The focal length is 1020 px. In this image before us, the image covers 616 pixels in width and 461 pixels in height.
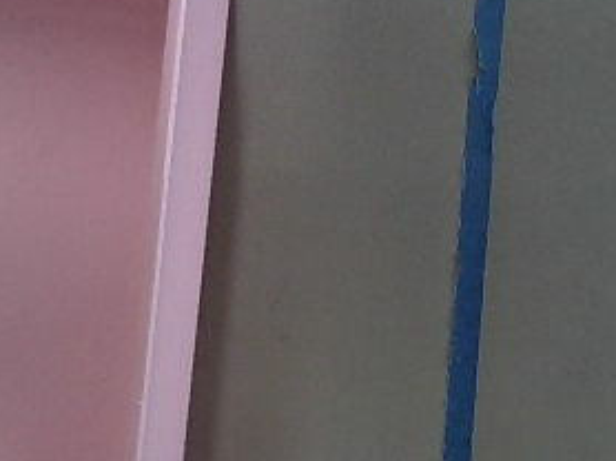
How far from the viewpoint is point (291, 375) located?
1.172ft

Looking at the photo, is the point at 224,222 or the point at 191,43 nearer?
the point at 191,43

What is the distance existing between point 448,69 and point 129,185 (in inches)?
4.65

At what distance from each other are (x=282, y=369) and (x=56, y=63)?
0.132m

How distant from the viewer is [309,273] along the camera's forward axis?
35.8cm

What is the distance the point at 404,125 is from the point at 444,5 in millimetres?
44

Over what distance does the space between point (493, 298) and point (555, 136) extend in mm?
60

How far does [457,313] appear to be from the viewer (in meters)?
0.354

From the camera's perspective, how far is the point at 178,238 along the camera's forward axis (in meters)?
0.288

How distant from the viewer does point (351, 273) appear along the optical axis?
14.05 inches

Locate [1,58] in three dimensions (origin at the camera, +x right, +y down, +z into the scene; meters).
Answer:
(-0.107, -0.060, 0.367)

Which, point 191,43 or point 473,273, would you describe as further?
point 473,273

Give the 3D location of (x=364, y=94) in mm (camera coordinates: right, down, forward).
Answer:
(20, -48, 359)

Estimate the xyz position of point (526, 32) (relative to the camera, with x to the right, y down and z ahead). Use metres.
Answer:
(0.076, -0.069, 0.355)

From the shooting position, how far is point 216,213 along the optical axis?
36.1cm

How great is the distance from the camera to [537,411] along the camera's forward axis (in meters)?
0.350

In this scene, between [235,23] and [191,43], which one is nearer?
[191,43]

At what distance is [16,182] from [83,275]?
4.0 centimetres

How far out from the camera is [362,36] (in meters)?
0.360

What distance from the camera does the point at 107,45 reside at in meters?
0.364
